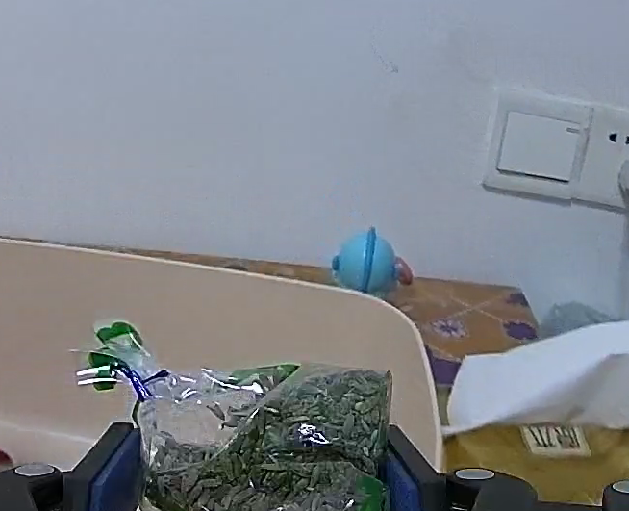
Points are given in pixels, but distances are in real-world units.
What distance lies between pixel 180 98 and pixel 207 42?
0.052 meters

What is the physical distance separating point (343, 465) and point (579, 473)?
23.5cm

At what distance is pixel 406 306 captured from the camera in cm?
58.1

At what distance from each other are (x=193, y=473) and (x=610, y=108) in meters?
0.563

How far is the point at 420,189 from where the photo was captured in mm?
613

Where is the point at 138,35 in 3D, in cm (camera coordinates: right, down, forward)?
(-14.1, -18.1, 55.6)

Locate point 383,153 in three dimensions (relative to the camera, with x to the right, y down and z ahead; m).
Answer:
(0.058, -0.085, 0.600)

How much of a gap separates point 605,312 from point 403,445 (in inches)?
23.79

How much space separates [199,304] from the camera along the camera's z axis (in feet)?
1.137

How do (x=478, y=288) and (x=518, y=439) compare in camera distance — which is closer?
(x=518, y=439)

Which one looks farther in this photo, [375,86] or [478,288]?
[478,288]

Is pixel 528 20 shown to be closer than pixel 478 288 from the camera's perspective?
Yes

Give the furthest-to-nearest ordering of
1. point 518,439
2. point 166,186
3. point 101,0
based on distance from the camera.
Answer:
point 166,186
point 101,0
point 518,439

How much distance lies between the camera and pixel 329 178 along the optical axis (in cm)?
60.9

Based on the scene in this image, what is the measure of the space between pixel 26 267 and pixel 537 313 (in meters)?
0.477

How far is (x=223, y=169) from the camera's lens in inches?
23.81

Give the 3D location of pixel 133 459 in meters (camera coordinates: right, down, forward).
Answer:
(-0.032, 0.036, 0.121)

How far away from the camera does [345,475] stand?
0.388 feet

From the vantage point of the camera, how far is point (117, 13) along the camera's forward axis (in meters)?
0.548

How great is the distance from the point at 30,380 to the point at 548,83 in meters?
0.462

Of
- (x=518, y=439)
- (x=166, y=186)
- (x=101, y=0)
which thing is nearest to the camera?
(x=518, y=439)

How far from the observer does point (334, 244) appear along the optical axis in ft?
2.078

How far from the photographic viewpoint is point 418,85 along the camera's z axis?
0.577m
